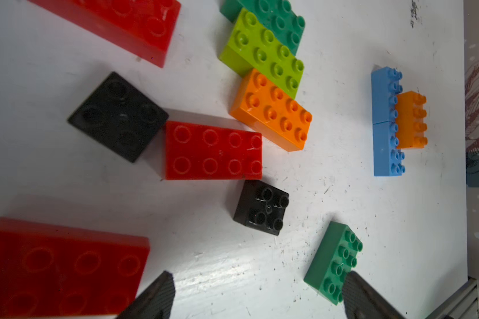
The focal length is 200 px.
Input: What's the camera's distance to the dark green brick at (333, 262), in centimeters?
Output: Approximately 18.1 cm.
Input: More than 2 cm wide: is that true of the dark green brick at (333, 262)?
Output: Yes.
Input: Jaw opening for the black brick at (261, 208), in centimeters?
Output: Approximately 3.5 cm.
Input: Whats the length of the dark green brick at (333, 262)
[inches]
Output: Approximately 2.5 in.
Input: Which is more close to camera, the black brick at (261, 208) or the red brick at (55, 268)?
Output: The red brick.
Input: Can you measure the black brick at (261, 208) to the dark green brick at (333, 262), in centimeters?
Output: Approximately 9.6 cm.
